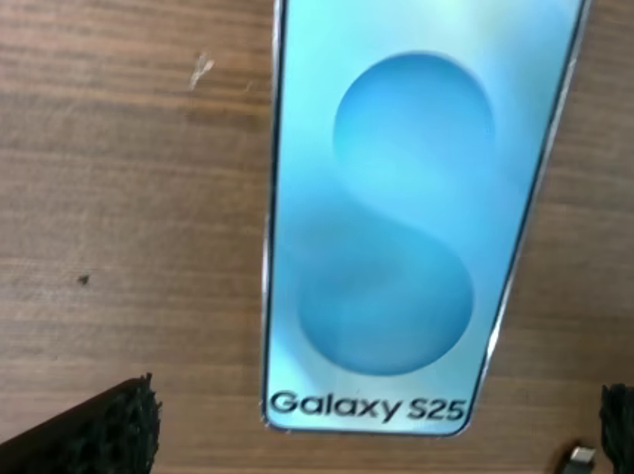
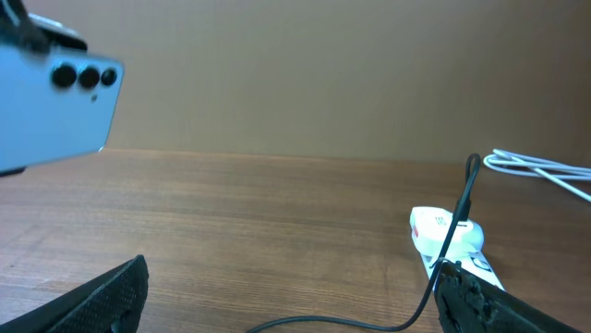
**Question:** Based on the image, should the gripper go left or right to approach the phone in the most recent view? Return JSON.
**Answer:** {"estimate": "left"}

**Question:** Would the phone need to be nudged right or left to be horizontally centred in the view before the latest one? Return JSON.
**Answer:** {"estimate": "left"}

